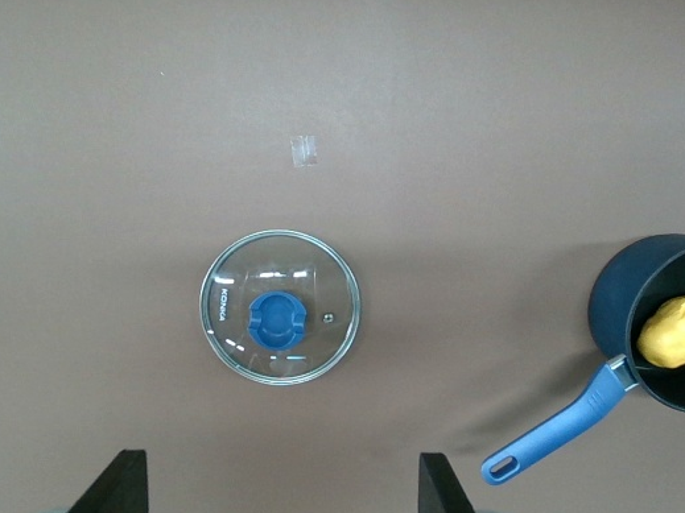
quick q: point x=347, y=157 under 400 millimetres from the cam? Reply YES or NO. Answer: NO.
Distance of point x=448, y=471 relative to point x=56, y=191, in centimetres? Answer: ~51.6 centimetres
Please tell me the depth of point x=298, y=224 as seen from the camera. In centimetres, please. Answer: Roughly 53.5 centimetres.
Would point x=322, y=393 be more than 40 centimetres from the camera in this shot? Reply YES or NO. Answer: YES.
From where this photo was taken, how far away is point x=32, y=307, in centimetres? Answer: 53.5 centimetres or so.
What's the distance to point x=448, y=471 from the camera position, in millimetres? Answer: Estimated at 138 millimetres.
